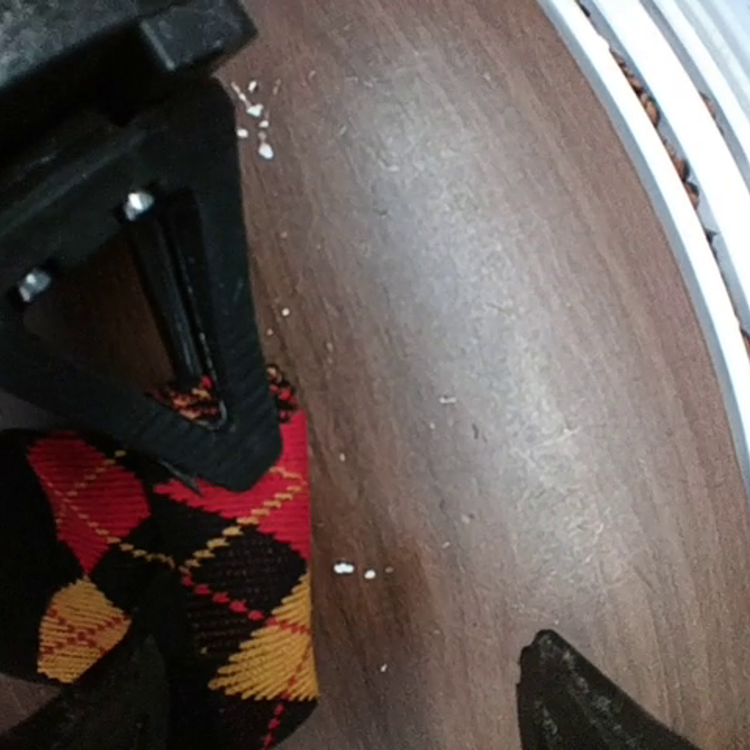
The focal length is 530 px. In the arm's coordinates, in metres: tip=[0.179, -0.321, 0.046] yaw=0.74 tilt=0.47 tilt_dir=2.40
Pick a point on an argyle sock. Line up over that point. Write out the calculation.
Argyle sock: pixel (53, 530)
Spot straight below the gripper: (349, 597)
Gap right in the picture ≈ -0.079 m
Gap up in the picture ≈ 0.017 m
Picture right, in the arm's axes = (cos(yaw), sin(yaw)) = (cos(0.74), sin(0.74)) = (0.738, 0.674)
Picture up, in the arm's axes = (-sin(yaw), cos(yaw)) = (-0.674, 0.738)
Move = gap right * picture right + gap up * picture up = -0.079 * (0.738, 0.674) + 0.017 * (-0.674, 0.738) = (-0.070, -0.041) m
Target = tip + move = (0.179, -0.321) + (-0.070, -0.041) = (0.109, -0.362) m
Length of the move = sqrt((-0.070)^2 + (-0.041)^2) = 0.081 m
Lined up to begin with (within 0.02 m)? 0.081 >= 0.02, so no
